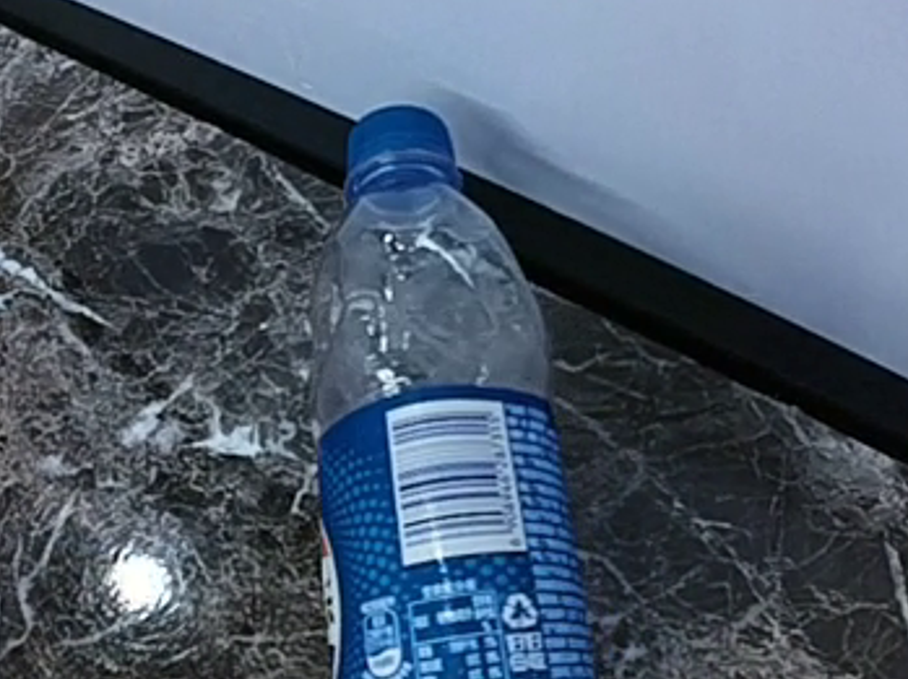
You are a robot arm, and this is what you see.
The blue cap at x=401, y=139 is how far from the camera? 23.0 cm
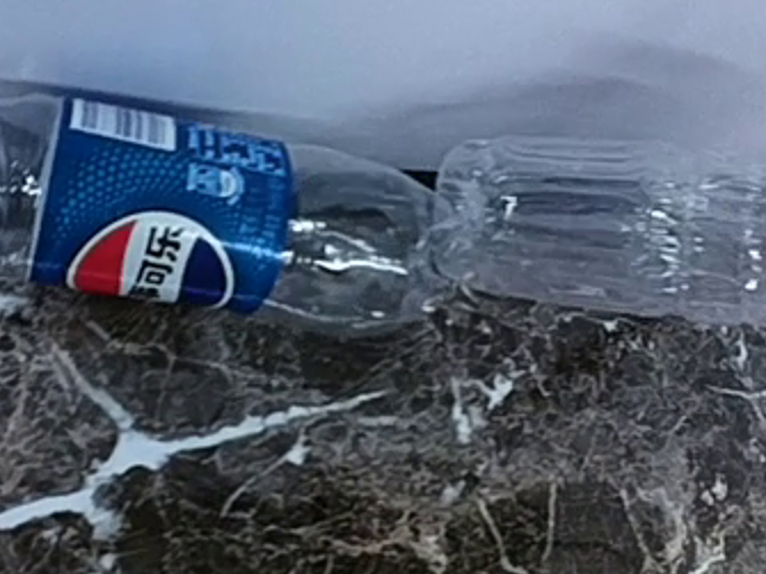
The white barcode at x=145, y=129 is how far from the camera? 24.0 cm
